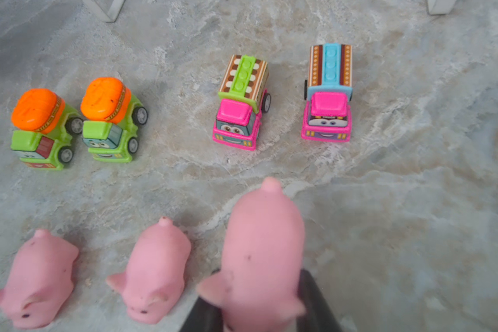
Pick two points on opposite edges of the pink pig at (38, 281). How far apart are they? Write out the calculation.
True span ≈ 3.5 cm
Edges: (13, 262), (64, 301)
Span in the image = √((64 - 13)² + (301 - 262)²) = 64 px
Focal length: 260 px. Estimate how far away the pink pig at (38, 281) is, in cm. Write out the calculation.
Distance = focal length × true span / span in the image = 260 × 3.5 / 64 = 14.2 cm
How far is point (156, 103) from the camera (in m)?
0.207
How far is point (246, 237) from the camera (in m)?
0.086
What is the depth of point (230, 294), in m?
0.080
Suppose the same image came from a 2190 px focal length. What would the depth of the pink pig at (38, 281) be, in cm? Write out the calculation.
Distance = focal length × true span / span in the image = 2190 × 3.5 / 64 = 119.8 cm
